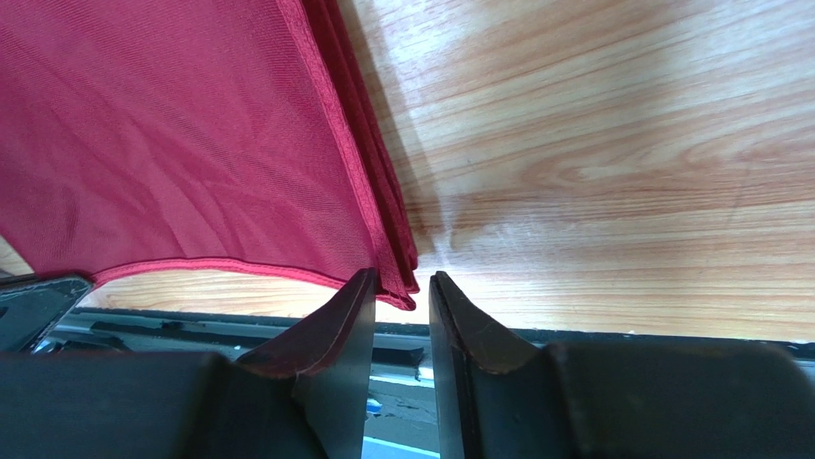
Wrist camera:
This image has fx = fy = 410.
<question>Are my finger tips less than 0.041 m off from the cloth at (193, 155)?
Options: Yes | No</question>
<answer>No</answer>
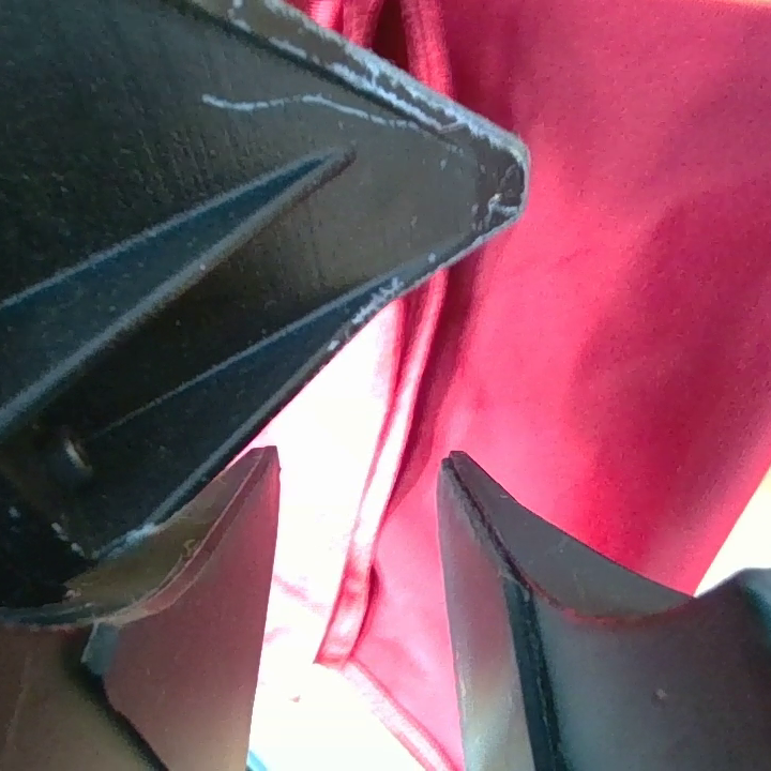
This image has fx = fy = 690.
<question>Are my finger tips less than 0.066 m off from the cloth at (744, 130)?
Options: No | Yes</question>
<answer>No</answer>
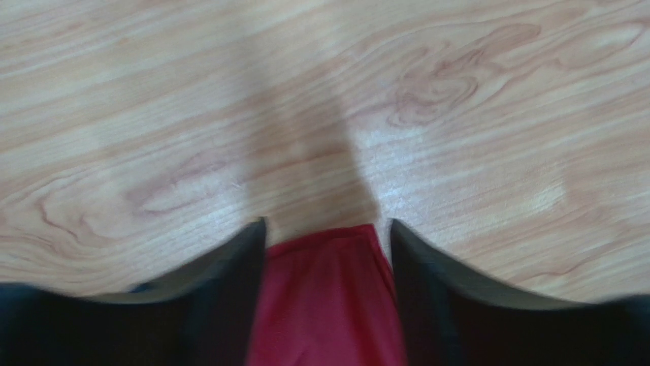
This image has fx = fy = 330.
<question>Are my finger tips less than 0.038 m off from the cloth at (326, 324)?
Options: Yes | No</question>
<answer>No</answer>
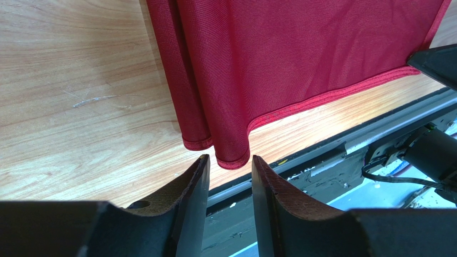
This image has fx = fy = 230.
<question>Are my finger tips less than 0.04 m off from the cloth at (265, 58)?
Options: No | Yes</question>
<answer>No</answer>
